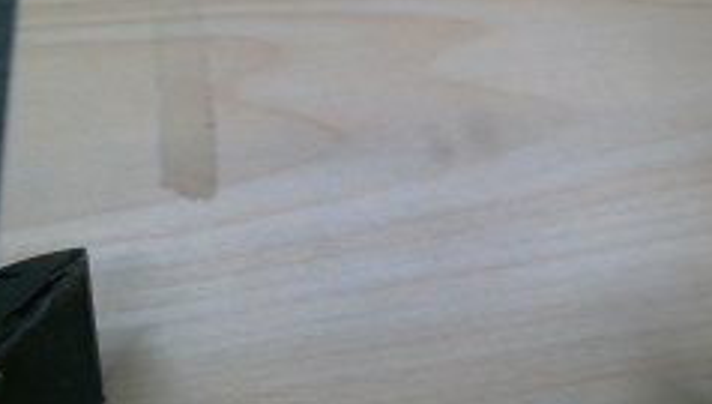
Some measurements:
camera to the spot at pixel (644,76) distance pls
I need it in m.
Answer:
It's about 0.126 m away.
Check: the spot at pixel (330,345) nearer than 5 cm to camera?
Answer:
no
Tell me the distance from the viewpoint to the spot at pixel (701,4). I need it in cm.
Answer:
13.5 cm from the camera.
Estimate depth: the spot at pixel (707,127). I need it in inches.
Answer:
Somewhere near 4.8 in.
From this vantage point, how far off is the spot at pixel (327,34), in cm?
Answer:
12.8 cm, roughly.
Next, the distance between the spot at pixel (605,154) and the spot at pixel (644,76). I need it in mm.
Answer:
roughly 20 mm
